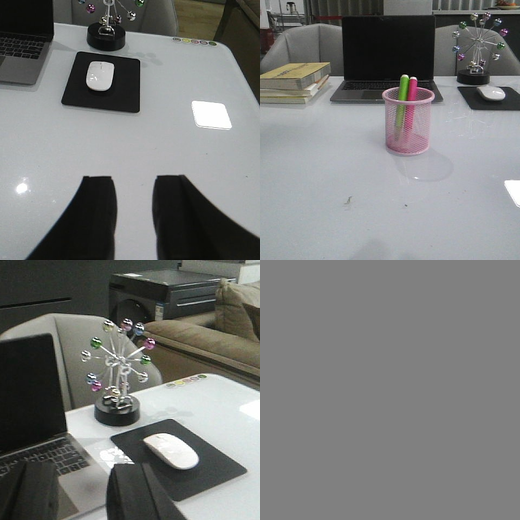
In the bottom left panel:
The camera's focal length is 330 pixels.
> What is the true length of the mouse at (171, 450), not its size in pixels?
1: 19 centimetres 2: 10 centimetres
2
